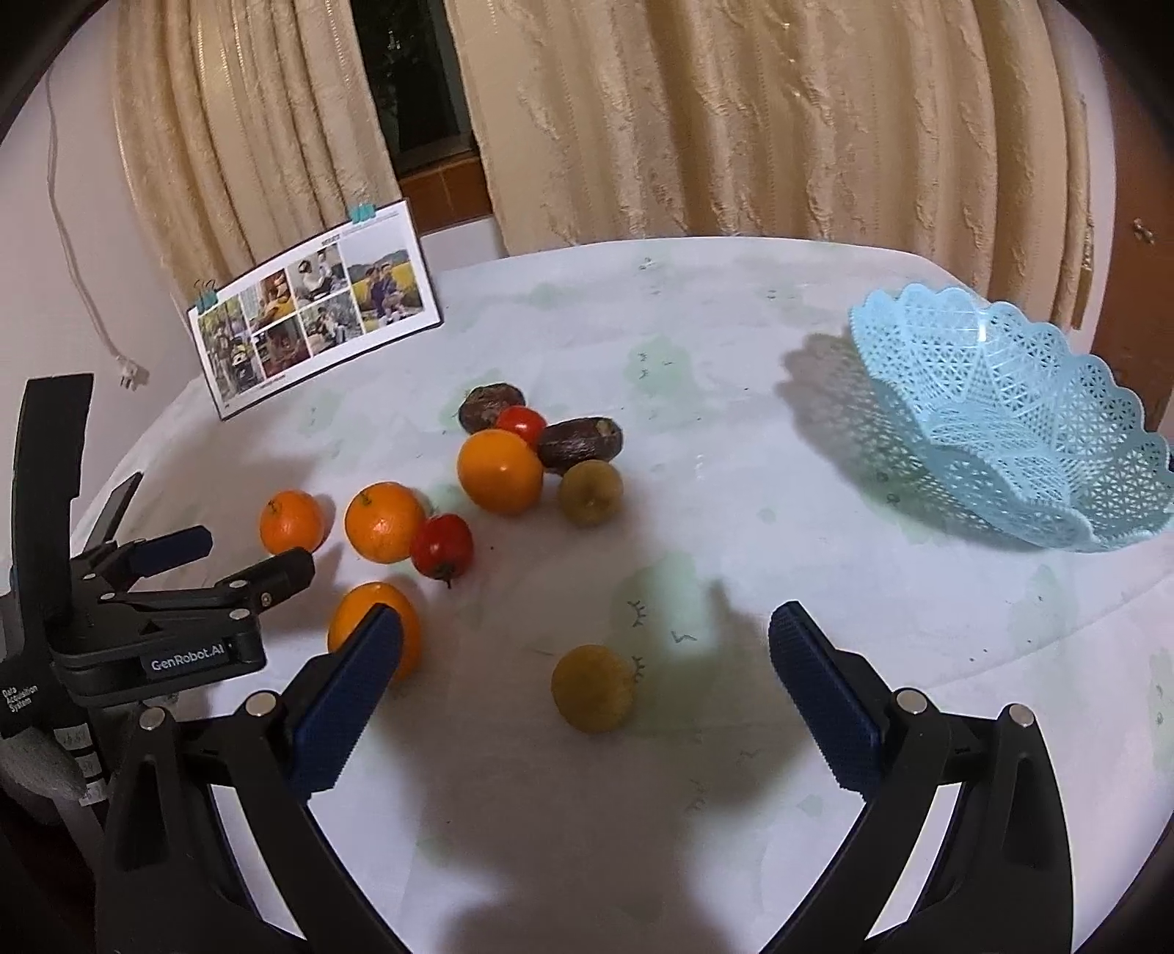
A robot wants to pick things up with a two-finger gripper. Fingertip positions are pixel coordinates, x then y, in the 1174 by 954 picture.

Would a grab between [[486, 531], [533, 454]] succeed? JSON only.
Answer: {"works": true}

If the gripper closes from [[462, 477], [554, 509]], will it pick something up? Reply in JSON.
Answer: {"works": true}

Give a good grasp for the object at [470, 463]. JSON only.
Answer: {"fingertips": [[440, 503], [559, 454]]}

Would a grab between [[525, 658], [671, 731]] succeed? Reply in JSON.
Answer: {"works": true}

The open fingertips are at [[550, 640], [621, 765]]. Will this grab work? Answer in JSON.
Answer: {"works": true}

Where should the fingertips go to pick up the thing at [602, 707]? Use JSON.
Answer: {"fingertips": [[530, 721], [660, 663]]}

